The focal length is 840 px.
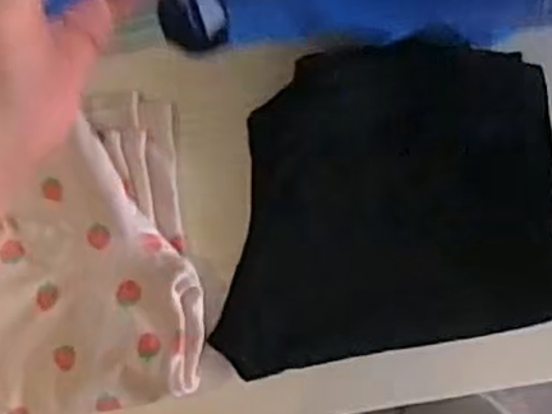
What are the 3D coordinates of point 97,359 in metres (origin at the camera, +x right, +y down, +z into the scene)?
(-0.139, 0.119, 0.677)

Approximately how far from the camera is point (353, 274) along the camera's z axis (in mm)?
661

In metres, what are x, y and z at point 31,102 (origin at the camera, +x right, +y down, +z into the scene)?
(-0.100, -0.043, 0.352)

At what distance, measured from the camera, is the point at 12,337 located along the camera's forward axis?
72.4 centimetres

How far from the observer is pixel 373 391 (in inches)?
29.01

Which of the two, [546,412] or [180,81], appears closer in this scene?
[180,81]

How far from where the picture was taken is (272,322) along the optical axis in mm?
669

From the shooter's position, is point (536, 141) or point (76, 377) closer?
point (536, 141)

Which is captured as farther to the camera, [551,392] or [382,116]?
[551,392]

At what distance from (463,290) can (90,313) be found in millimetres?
296

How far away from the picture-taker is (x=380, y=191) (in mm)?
658

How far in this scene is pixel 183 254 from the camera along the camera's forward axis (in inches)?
27.33

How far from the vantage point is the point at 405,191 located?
65.3 centimetres

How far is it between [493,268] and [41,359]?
372 mm

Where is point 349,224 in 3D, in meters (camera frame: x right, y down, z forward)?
(0.058, 0.014, 0.663)

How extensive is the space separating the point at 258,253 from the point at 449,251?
0.151m

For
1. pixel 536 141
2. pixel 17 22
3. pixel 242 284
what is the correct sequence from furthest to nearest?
pixel 242 284 → pixel 536 141 → pixel 17 22

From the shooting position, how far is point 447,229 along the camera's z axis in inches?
25.27

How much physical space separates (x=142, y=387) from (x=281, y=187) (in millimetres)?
191

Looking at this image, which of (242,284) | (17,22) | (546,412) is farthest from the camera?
(546,412)

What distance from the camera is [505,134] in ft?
2.047

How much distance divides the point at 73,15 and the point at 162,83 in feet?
1.150

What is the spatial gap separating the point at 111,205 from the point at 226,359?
0.506ft
